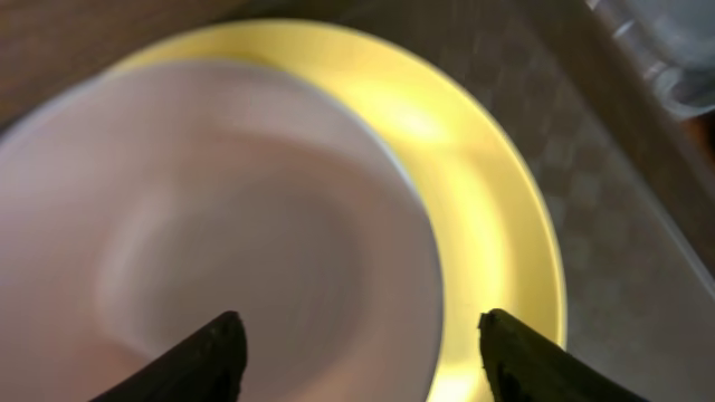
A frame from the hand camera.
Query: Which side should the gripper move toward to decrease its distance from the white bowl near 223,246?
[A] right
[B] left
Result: B
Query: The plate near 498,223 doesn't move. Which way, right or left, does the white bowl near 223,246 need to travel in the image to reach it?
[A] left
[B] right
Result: B
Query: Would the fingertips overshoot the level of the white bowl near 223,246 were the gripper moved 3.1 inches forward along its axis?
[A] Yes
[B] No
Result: A
